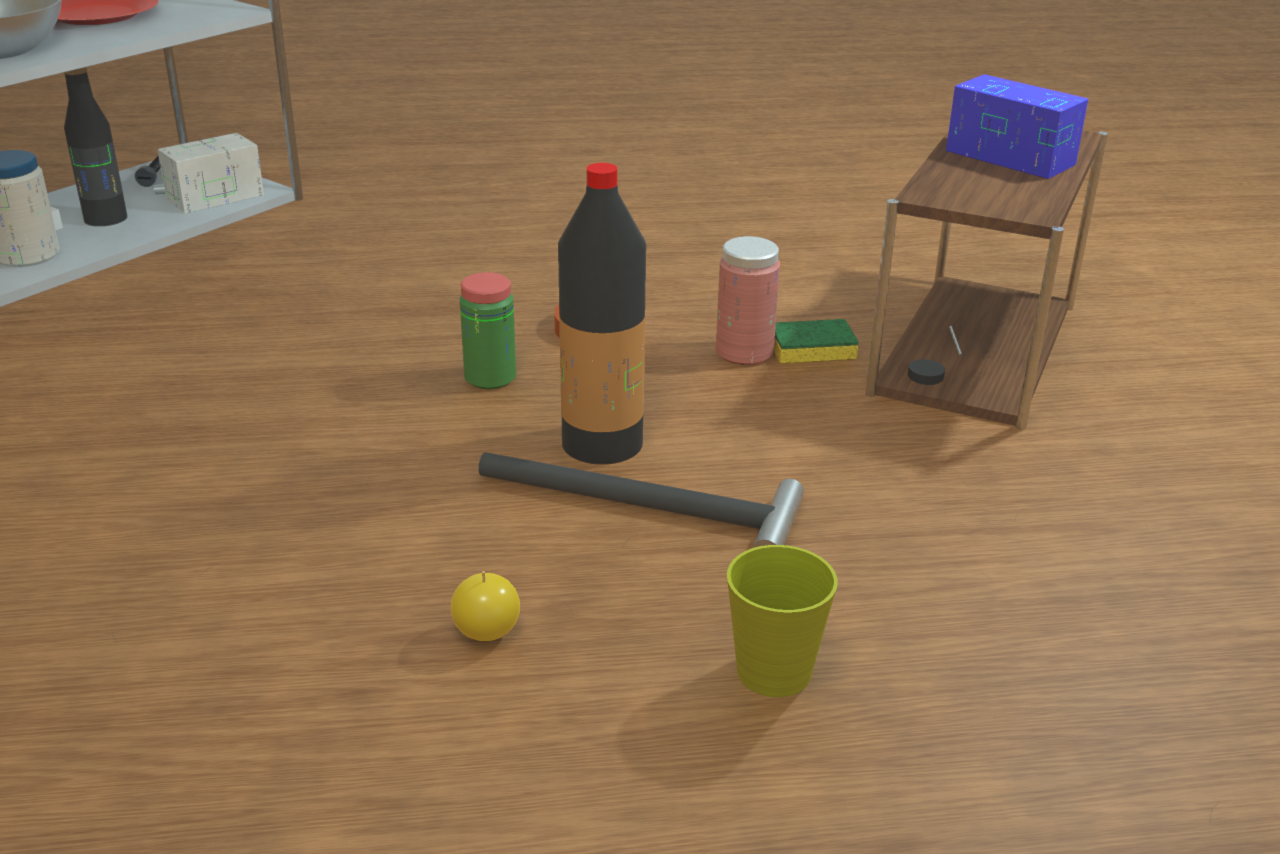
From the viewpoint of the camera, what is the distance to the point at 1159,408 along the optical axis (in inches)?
59.92

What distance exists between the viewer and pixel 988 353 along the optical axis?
1.60 m

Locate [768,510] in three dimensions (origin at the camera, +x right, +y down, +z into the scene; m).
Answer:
(0.125, 0.081, 1.291)

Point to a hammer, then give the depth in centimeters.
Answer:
(656, 495), 131.8 centimeters

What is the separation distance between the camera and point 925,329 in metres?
1.66

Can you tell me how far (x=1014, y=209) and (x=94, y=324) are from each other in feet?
3.66

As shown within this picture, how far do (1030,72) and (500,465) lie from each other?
5.866 ft

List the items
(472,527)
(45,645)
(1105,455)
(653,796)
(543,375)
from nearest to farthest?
(653,796) → (45,645) → (472,527) → (1105,455) → (543,375)

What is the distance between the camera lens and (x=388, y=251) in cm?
187.5

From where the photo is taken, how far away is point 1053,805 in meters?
1.00

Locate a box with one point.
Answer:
(1016, 125)

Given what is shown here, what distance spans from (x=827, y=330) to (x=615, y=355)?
1.258 ft

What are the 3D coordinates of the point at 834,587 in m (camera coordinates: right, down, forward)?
(0.156, 0.129, 1.066)

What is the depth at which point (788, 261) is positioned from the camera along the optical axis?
1863 millimetres

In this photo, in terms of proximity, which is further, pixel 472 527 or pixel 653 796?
pixel 472 527

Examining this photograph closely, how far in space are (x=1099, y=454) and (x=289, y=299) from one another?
3.344 ft

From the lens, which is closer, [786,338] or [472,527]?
[472,527]

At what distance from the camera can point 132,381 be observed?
5.066 ft

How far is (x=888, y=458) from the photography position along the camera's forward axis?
1.42 meters
